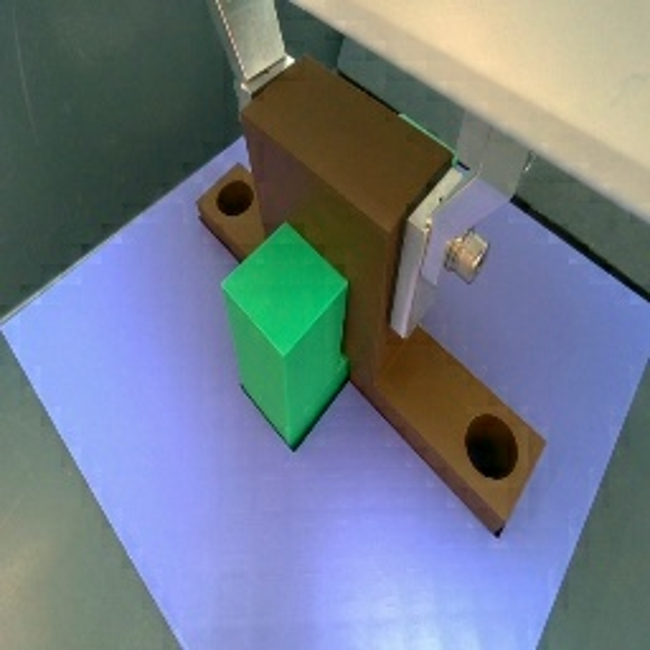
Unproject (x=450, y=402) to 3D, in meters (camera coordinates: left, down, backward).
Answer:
(-0.053, 0.023, -0.159)

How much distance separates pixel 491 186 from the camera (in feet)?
0.312

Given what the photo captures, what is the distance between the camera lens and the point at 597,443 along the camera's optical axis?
0.166 metres

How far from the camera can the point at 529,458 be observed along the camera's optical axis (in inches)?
5.87

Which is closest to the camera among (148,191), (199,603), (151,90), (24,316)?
(199,603)

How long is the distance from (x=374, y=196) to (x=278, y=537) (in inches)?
3.88

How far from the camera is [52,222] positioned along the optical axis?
24.9 centimetres

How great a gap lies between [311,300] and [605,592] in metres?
0.188

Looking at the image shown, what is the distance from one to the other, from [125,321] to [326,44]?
0.275m

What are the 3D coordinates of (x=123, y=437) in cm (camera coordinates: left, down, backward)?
(8.0, 3.5, -16.1)

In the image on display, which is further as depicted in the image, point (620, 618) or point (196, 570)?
point (620, 618)

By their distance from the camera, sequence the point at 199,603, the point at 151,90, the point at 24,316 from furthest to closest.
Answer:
1. the point at 151,90
2. the point at 24,316
3. the point at 199,603

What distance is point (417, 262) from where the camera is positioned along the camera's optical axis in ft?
0.369

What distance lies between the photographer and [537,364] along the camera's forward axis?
7.16 inches

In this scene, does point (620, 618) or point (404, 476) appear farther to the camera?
point (620, 618)

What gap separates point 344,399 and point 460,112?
23.3cm

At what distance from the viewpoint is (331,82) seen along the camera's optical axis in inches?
5.15

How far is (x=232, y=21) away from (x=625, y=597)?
0.255 m

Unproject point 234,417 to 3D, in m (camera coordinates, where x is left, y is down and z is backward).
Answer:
(0.035, 0.029, -0.167)

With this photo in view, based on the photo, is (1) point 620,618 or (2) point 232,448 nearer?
(2) point 232,448

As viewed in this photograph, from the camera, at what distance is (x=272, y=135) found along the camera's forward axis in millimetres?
121

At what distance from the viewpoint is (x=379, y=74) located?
0.349m

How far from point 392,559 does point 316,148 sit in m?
0.111
